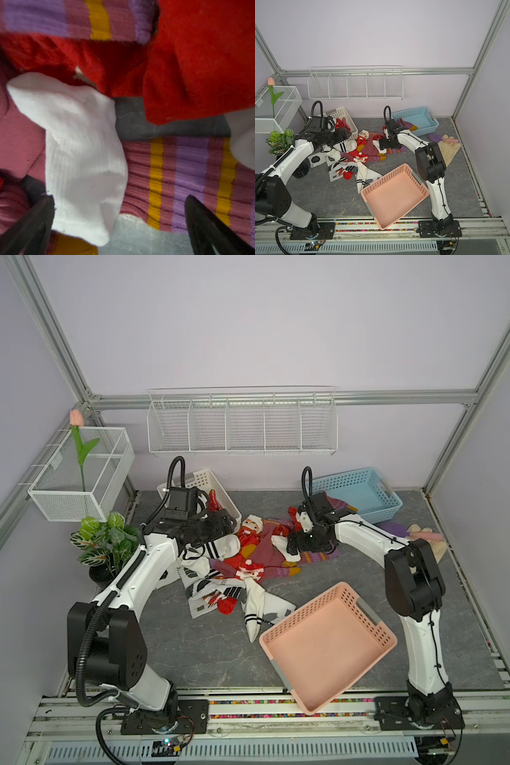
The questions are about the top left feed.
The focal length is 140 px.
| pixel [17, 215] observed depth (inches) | 5 |
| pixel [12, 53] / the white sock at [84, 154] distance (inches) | 3 |
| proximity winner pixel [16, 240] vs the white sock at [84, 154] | pixel [16, 240] |
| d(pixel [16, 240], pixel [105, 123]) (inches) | 3 |
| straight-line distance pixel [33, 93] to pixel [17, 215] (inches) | 4 |
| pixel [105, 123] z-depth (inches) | 4 |
